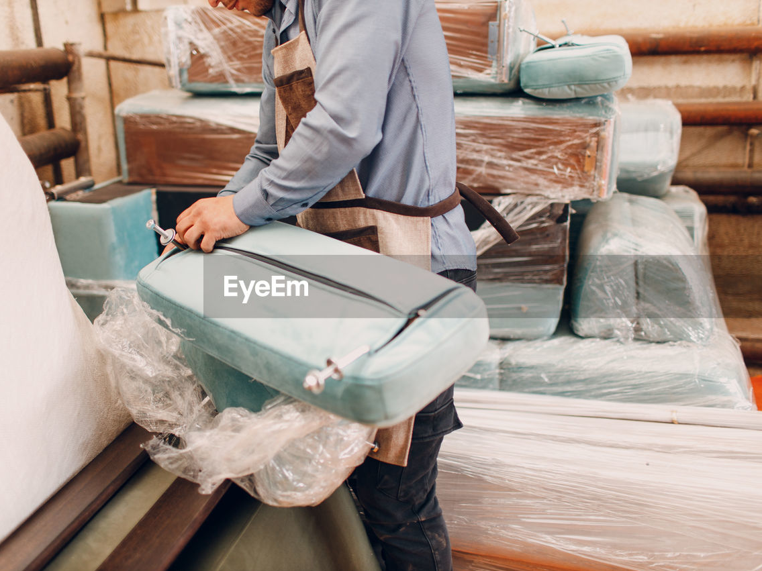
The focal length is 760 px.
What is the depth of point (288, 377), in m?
1.083
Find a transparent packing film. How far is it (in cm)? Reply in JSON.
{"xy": [228, 435], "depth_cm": 120.1}
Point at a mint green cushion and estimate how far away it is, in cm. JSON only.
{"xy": [336, 328], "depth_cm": 107.2}
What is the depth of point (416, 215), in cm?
137.1
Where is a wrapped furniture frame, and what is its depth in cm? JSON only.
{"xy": [538, 145], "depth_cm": 236.5}
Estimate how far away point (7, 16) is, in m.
2.863
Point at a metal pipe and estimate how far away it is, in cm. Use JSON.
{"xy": [78, 109], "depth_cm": 313.0}
